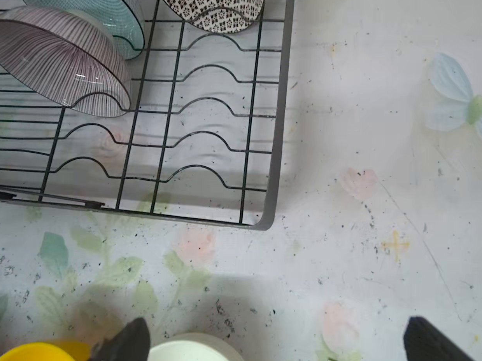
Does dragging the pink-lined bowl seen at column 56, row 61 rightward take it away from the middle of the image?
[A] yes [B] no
B
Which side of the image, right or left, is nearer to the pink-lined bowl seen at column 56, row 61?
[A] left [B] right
A
